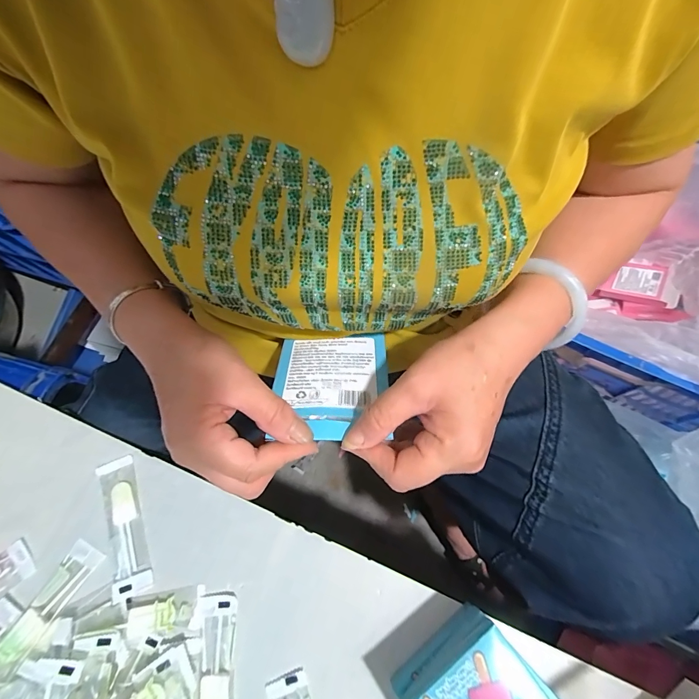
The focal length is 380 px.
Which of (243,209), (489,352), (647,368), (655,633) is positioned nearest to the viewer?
(243,209)

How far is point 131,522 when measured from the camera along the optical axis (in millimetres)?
338

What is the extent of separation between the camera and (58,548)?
1.098 ft

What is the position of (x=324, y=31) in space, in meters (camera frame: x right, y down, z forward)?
(-0.009, -0.120, 0.143)

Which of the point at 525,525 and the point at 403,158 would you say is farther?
the point at 525,525

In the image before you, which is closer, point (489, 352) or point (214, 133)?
point (214, 133)

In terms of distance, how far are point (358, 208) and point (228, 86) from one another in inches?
3.07

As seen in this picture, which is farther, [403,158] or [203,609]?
[203,609]

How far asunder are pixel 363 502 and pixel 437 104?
70.2 cm

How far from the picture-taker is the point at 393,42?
149mm

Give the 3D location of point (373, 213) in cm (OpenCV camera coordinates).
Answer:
(1.3, -7.2, 20.1)

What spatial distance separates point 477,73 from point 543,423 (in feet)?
0.88

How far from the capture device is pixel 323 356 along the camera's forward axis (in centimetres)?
29.2

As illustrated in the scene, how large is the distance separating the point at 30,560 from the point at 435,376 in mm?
385

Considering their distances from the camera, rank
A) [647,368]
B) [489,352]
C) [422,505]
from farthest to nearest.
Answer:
1. [422,505]
2. [647,368]
3. [489,352]

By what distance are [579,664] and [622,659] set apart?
0.32 m

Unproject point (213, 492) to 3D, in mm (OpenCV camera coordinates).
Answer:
(-125, 132, 349)

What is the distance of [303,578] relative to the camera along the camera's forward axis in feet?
1.07

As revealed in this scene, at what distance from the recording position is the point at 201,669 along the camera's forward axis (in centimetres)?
29.8

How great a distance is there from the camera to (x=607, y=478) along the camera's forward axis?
0.951 feet

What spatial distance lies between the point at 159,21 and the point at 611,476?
38.3cm

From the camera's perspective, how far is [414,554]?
2.310 feet

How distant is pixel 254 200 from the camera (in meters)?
0.20
